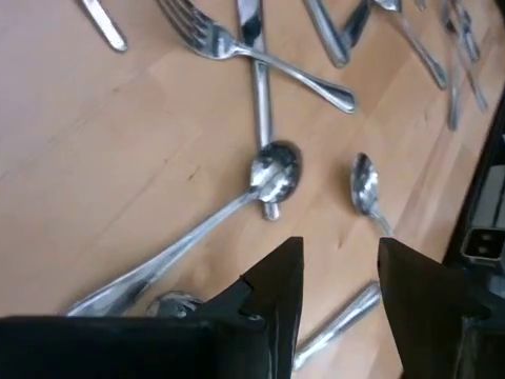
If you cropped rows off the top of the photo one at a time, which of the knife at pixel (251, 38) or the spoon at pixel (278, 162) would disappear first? the knife
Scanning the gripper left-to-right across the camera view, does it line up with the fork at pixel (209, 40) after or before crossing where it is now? before
